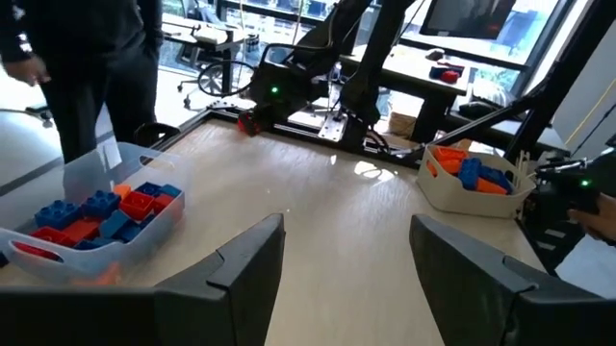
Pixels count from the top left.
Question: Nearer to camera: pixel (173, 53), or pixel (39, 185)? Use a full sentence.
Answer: Pixel (173, 53) and pixel (39, 185) differ in depth, and the closer of them is pixel (39, 185).

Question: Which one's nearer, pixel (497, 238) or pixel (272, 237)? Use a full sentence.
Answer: Out of pixel (497, 238) and pixel (272, 237), closest to the camera is pixel (272, 237).

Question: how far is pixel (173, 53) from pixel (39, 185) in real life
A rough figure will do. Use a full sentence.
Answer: From pixel (39, 185) to pixel (173, 53) it is 3373 mm.

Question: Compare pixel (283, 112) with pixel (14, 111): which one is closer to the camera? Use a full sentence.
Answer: Comparing pixel (283, 112) with pixel (14, 111), the nearer to the camera is pixel (283, 112).

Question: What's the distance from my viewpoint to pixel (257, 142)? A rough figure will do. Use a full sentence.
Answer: The range from the camera to pixel (257, 142) is 718 mm.

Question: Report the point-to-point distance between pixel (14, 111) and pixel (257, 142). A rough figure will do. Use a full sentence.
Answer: The distance from pixel (14, 111) to pixel (257, 142) is 2734 mm.

